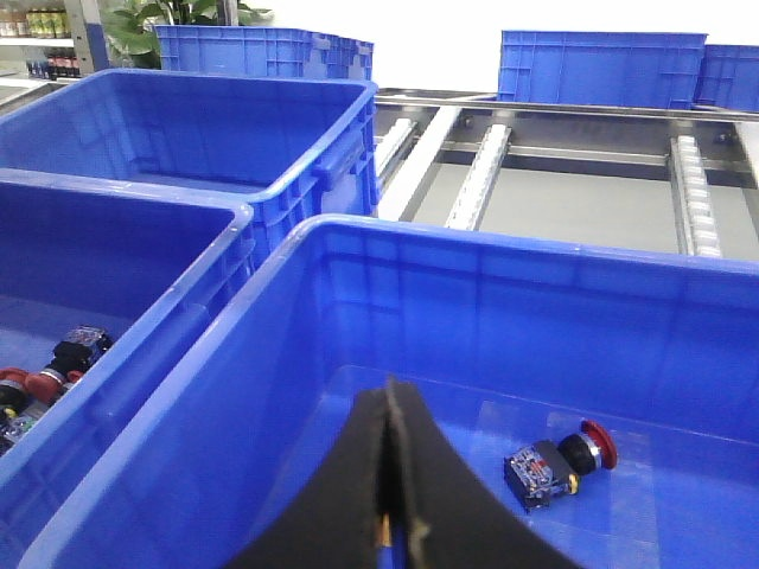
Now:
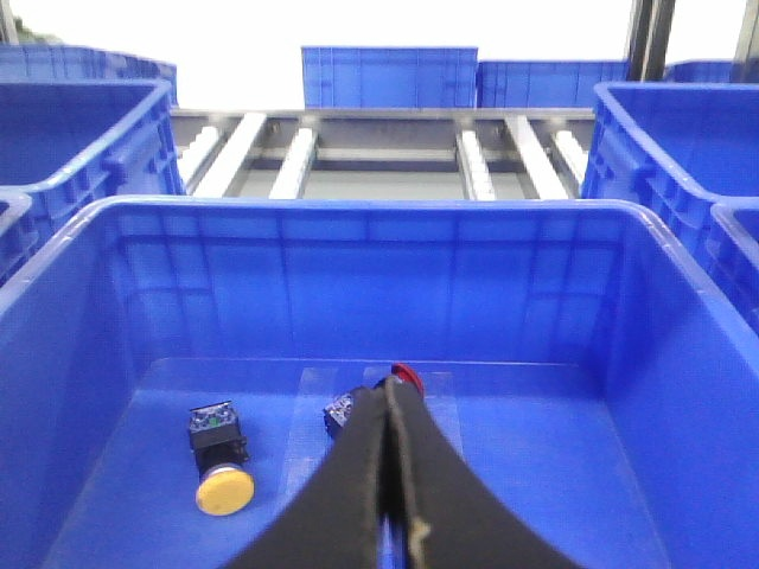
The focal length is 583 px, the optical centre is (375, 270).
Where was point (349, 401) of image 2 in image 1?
[532, 454]
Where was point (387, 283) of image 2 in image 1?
[588, 332]
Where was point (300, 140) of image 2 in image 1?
[493, 136]
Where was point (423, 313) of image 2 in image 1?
[626, 369]
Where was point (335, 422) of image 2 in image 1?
[514, 474]
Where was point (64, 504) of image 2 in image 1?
[256, 502]
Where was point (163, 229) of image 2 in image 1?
[364, 250]
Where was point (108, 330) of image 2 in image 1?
[306, 339]
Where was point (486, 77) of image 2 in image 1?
[710, 64]
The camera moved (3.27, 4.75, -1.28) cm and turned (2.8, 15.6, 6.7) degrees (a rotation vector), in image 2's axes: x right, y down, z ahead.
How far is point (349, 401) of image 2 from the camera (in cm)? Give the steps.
In image 1: (532, 454)
Lens distortion: small
With the camera's turn undone = (532, 454) rotated by (-2.8, -15.6, -6.7) degrees = (392, 468)
Parallax in y = 468 - 401 = 67 px
Pixels from centre = 468 - 270 = 198 px
Depth = (focal length * move down - pixels from centre * move ahead) / parallax = (583 * 4.75 - 198 * (-1.28)) / 67 = (2769.25 - (-253.44)) / 67 = 3022.69 / 67 = 45.1 cm
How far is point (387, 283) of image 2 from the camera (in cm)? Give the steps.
In image 1: (588, 332)
Lens distortion: small
With the camera's turn undone = (588, 332) rotated by (-2.8, -15.6, -6.7) degrees = (428, 342)
Parallax in y = 342 - 283 = 59 px
Pixels from centre = 342 - 270 = 72 px
Depth = (focal length * move down - pixels from centre * move ahead) / parallax = (583 * 4.75 - 72 * (-1.28)) / 59 = (2769.25 - (-92.16)) / 59 = 2861.41 / 59 = 48.5 cm
